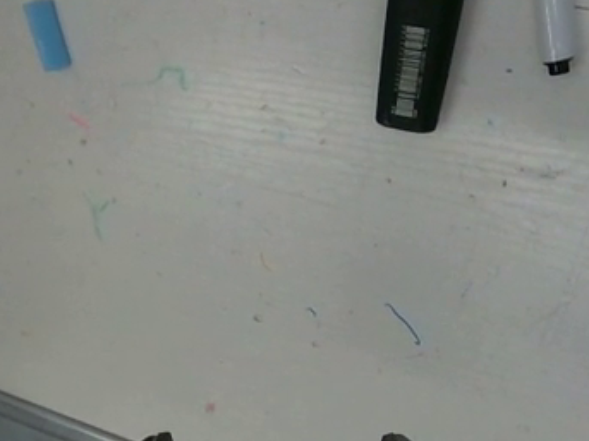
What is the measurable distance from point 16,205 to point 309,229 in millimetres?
174

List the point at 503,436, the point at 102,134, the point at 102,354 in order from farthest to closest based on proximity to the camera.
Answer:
the point at 102,354 > the point at 102,134 > the point at 503,436

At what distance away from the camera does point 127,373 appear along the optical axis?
1.271 feet

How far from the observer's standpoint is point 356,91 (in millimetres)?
279

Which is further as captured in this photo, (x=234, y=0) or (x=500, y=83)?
(x=234, y=0)

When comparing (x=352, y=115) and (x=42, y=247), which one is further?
(x=42, y=247)

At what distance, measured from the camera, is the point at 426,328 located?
0.990ft

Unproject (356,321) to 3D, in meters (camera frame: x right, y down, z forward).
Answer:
(0.029, 0.048, 0.315)

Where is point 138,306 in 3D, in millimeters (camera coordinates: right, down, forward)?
(-85, 47, 365)

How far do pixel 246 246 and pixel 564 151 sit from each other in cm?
14.6

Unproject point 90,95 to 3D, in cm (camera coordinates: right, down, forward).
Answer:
(-9.8, -5.9, 32.9)

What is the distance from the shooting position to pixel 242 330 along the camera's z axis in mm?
343

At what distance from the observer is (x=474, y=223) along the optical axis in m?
0.278

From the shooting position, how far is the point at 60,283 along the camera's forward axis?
383 mm

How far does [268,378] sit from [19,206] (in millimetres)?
167

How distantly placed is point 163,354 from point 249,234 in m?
0.099

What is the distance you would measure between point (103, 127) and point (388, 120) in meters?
0.145

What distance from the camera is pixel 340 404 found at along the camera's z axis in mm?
335

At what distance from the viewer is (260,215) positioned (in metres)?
0.316

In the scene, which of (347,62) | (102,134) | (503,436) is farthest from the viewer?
(102,134)

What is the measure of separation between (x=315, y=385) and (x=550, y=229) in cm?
13.9

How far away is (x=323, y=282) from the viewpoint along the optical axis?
315 mm

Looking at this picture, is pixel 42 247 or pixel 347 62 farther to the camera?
pixel 42 247
